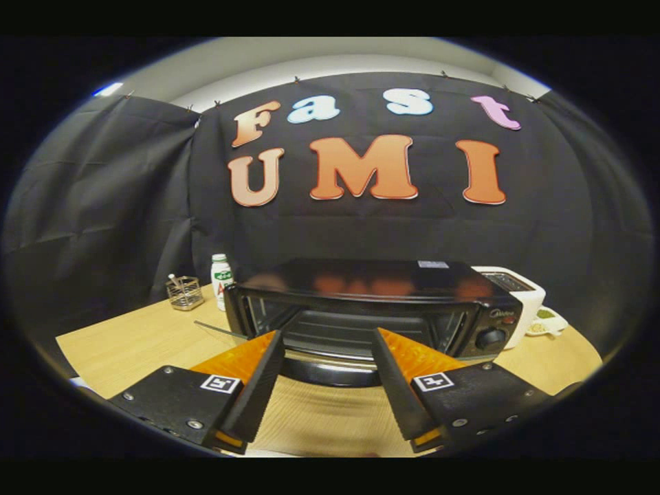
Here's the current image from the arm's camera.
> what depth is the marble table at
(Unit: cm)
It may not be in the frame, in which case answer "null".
null
